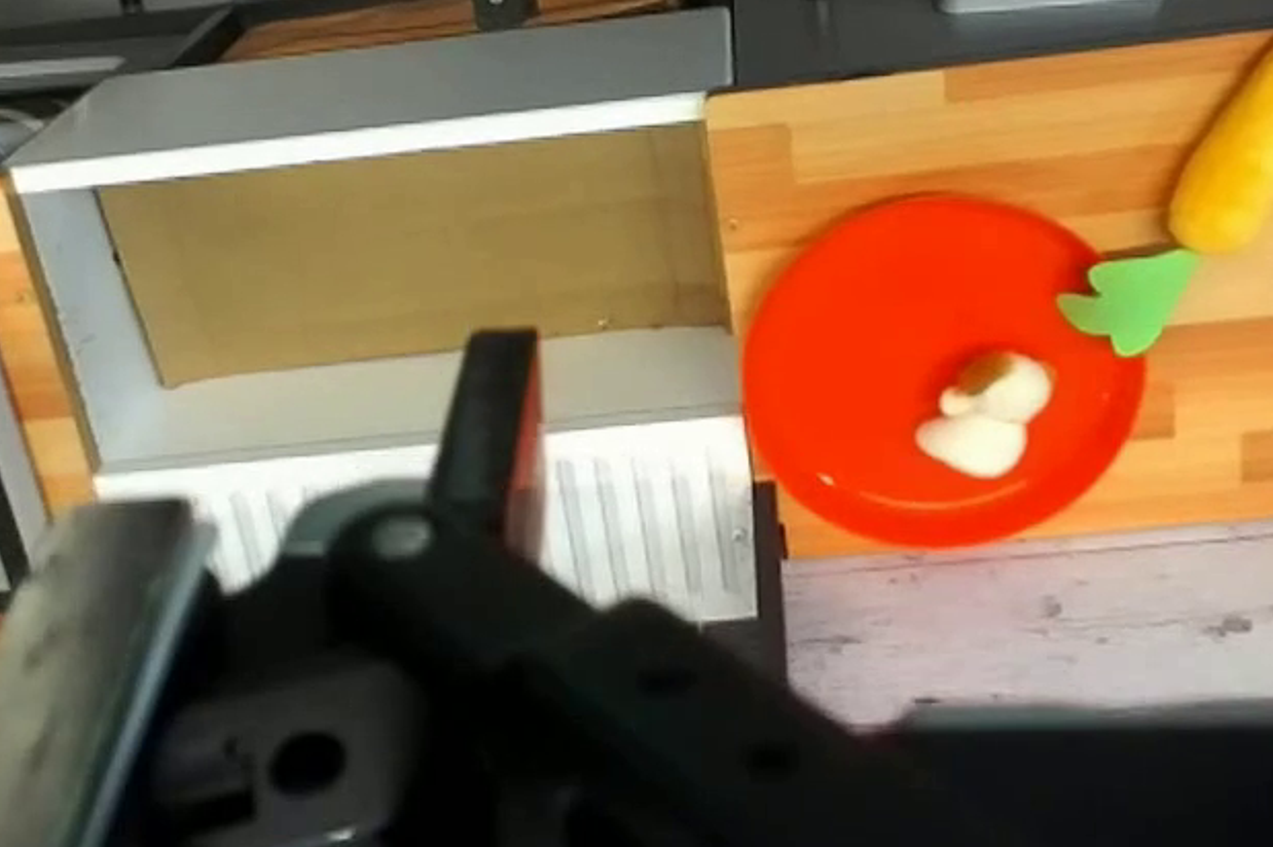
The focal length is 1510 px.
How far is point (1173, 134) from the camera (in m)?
0.66
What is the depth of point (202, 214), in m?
0.80
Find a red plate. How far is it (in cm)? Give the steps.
Pixel: (924, 284)
Endpoints: (754, 453), (1061, 318)
Size in the image = sqrt((1061 - 754)^2 + (453 - 318)^2) = 335 px
True size: about 15.8 cm
Depth = focal length * true size / size in the image = 1510 * 15.8 / 335 = 71.2 cm
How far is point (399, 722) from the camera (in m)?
0.10
